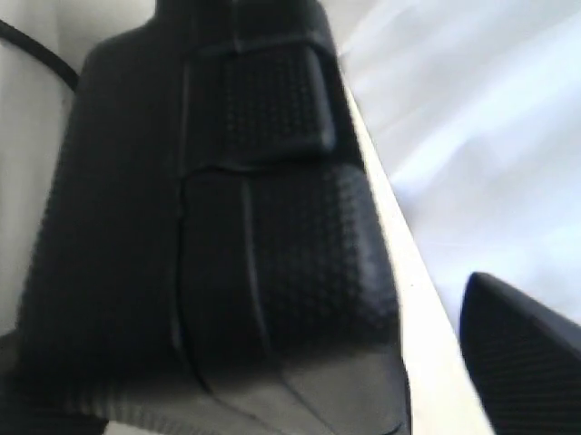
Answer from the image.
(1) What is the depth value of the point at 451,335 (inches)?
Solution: 18.5 in.
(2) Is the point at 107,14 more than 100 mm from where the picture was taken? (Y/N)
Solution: Y.
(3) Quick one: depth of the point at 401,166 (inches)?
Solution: 20.7 in.
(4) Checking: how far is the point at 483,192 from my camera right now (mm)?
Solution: 465 mm.
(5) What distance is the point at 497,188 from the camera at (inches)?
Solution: 18.0 in.
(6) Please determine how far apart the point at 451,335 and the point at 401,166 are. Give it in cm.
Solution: 19.3 cm.
